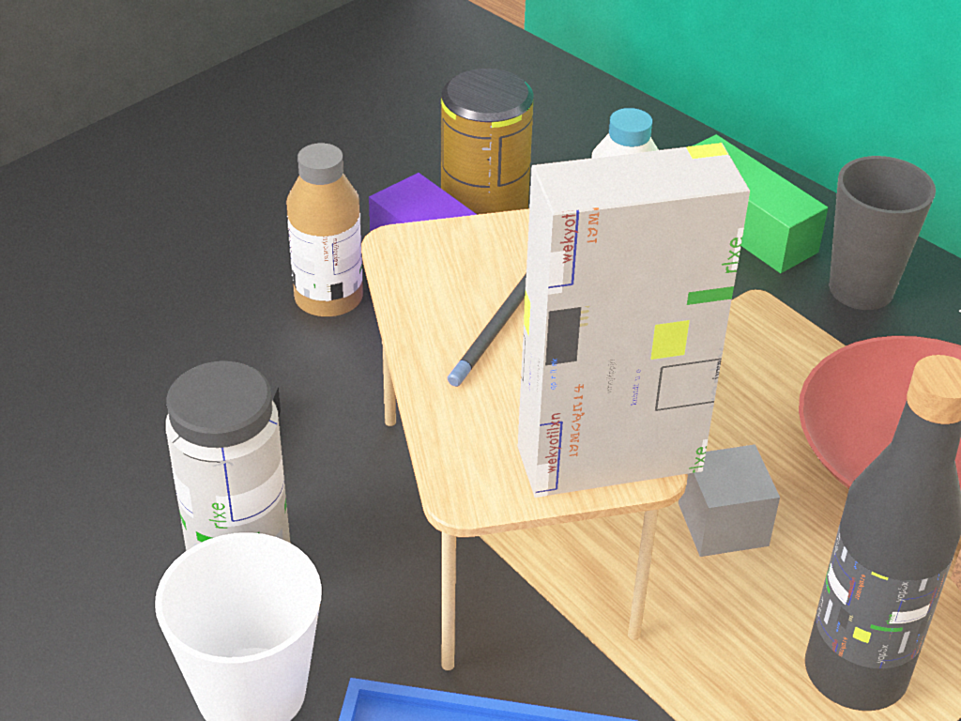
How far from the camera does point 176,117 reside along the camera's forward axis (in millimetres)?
1297

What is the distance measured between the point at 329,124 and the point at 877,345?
1.626ft

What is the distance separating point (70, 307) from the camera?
44.09 inches

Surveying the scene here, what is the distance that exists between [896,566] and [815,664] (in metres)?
0.113

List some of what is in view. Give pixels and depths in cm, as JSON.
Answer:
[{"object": "pen", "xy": [488, 334], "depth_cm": 87.4}, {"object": "can", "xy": [487, 140], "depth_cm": 110.5}]

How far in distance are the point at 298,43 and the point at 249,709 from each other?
2.375 ft

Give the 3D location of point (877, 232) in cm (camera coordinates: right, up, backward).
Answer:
(27.4, 8.8, -107.8)

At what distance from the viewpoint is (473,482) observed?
2.634ft

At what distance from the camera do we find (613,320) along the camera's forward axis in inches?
28.45

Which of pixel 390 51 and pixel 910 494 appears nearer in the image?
pixel 910 494

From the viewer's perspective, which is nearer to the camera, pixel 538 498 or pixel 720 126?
pixel 538 498

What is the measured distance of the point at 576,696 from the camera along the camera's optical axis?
2.901ft

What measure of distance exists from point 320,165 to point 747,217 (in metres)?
0.330

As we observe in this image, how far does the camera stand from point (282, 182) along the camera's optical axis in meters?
1.234

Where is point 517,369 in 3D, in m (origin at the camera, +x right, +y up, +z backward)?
(0.021, -0.005, -0.866)

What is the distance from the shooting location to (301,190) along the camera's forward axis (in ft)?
3.475

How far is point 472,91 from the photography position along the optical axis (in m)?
1.114

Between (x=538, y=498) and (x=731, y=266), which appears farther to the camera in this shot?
(x=538, y=498)
